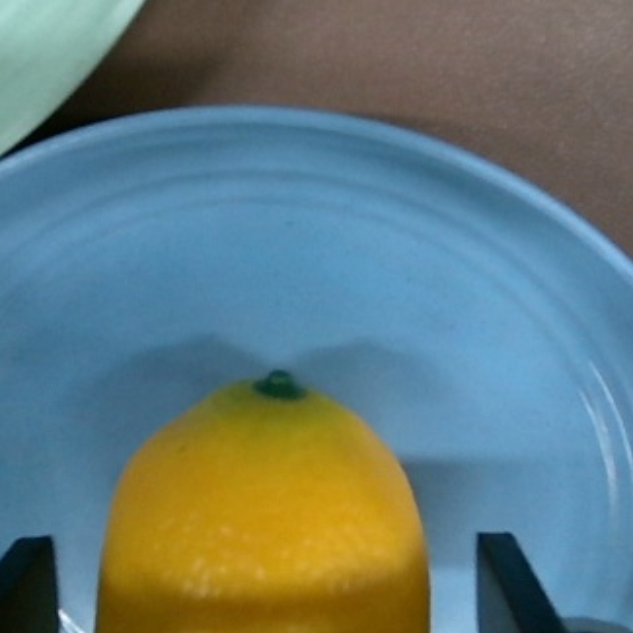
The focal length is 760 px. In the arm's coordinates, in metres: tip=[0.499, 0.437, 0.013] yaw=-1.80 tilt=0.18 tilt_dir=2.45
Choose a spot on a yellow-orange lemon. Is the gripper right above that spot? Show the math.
Yellow-orange lemon: at (265, 559)
Spot straight below the gripper: (274, 519)
Error right in the image: about 0.006 m
Error up in the image: about 0.031 m (measured parallel to the ground, though from here the point appears below the landing spot)
Image right, in the arm's axes = (cos(yaw), sin(yaw)) = (cos(-1.80), sin(-1.80)) = (-0.227, -0.974)
Image up, in the arm's axes = (-sin(yaw), cos(yaw)) = (0.974, -0.227)
Move = error right * image right + error up * image up = 0.006 * (-0.227, -0.974) + 0.031 * (0.974, -0.227) = (0.029, -0.013) m
New position = tip + move = (0.499, 0.437) + (0.029, -0.013) = (0.528, 0.424) m
Length of the move = sqrt(0.029^2 + (-0.013)^2) = 0.032 m
Lined up (within 0.02 m)? 0.032 >= 0.02, so no
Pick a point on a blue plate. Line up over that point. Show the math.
Blue plate: at (565, 355)
Spot straight below the gripper: (274, 519)
Error right in the image: about 0.058 m
Error up in the image: about 0.049 m
Image right, in the arm's axes = (cos(yaw), sin(yaw)) = (cos(-1.80), sin(-1.80)) = (-0.227, -0.974)
Image up, in the arm's axes = (-sin(yaw), cos(yaw)) = (0.974, -0.227)
Move = error right * image right + error up * image up = 0.058 * (-0.227, -0.974) + 0.049 * (0.974, -0.227) = (0.035, -0.068) m
New position = tip + move = (0.499, 0.437) + (0.035, -0.068) = (0.534, 0.369) m
Length of the move = sqrt(0.035^2 + (-0.068)^2) = 0.076 m
Lined up before the move (within 0.02 m)? 0.076 >= 0.02, so no
